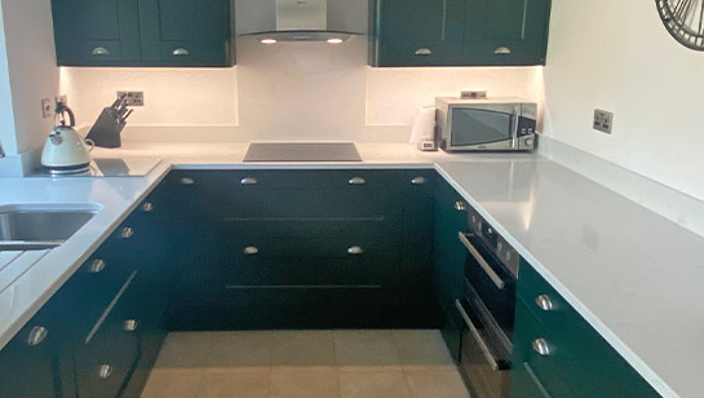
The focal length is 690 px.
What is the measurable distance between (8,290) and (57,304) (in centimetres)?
17

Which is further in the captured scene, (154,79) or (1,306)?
(154,79)

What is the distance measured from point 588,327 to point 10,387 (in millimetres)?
1357

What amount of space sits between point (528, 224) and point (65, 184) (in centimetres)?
186

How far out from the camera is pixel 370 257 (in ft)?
11.3

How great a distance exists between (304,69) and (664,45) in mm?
1941

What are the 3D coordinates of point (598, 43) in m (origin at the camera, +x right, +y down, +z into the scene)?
(1.03, -0.65, 2.99)

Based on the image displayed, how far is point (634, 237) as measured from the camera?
2.18m

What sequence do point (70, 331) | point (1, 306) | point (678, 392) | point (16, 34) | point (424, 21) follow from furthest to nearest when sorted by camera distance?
point (424, 21), point (16, 34), point (70, 331), point (1, 306), point (678, 392)

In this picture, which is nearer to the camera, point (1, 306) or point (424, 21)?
point (1, 306)

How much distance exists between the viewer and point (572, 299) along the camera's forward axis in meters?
1.71

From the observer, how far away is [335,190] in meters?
3.33

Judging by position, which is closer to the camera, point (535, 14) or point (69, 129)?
point (69, 129)

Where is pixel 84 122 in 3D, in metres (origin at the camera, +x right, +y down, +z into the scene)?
(-1.51, -0.43, 3.78)

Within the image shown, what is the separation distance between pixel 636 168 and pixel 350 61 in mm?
1728

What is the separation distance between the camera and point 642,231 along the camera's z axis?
225 centimetres

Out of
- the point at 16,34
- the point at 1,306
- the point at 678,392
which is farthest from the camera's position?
the point at 16,34

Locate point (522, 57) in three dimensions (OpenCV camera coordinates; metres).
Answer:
(0.87, -0.72, 3.61)

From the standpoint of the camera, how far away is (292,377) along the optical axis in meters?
3.05

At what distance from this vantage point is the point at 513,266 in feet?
7.35

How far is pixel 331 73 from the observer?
3867 mm

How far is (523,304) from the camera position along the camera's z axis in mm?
2139

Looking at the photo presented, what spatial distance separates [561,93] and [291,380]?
74.1 inches
